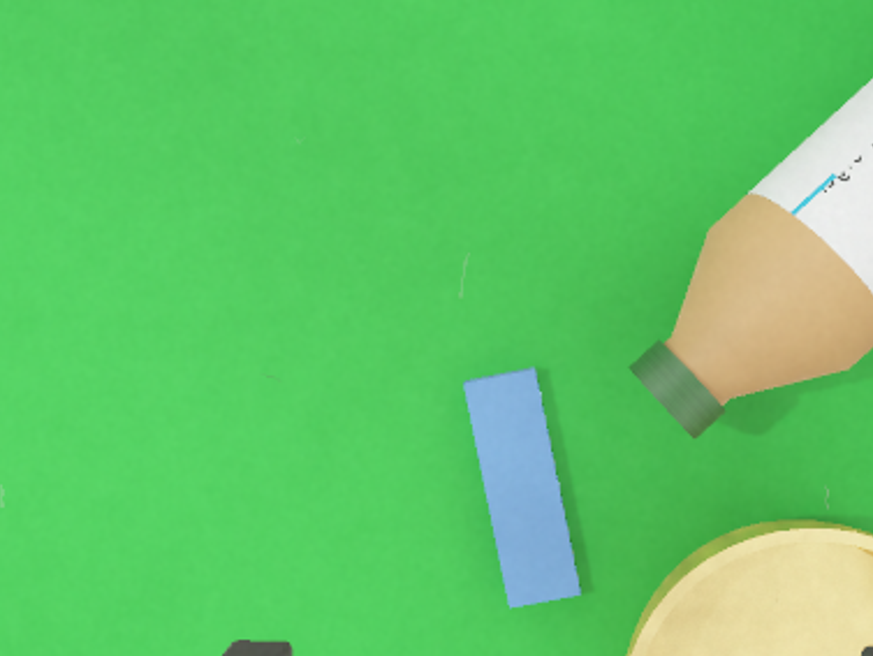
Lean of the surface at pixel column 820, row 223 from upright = 64°
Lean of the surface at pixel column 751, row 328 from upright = 61°
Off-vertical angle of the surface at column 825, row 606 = 90°
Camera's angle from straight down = 8°
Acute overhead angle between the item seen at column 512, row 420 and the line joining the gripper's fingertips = 78°
